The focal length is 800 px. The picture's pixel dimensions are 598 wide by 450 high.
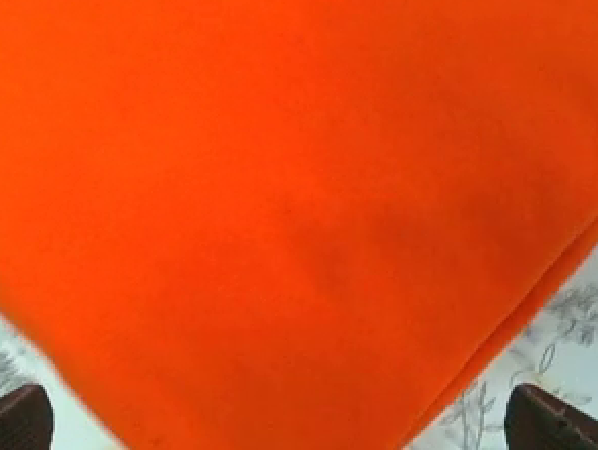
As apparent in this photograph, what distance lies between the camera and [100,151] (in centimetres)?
26.3

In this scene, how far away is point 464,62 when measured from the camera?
22.5 cm

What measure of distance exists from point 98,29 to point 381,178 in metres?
0.104

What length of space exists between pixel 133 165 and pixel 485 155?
0.363 ft

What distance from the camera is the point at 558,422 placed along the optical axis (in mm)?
121

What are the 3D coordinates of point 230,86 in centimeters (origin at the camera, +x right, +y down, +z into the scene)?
(-2.1, -4.2, 24.9)

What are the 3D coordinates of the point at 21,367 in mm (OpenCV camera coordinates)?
(-107, 55, 302)

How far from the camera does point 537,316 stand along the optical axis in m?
0.239

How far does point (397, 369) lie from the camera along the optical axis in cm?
23.9

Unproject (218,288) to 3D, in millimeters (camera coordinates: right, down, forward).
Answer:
(-25, 20, 252)

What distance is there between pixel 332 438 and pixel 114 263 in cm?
9.1

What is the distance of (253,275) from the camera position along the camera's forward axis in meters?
0.249

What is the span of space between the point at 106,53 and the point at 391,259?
113 mm

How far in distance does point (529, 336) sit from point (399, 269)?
0.147ft

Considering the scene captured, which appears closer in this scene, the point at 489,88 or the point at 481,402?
the point at 489,88

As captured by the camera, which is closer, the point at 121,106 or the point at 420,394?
the point at 420,394

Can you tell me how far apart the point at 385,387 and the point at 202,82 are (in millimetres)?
109

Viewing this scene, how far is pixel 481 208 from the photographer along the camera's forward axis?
0.227 m

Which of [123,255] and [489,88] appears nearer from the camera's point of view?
[489,88]

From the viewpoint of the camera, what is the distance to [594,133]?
0.213 meters

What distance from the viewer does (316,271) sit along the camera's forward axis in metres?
0.243
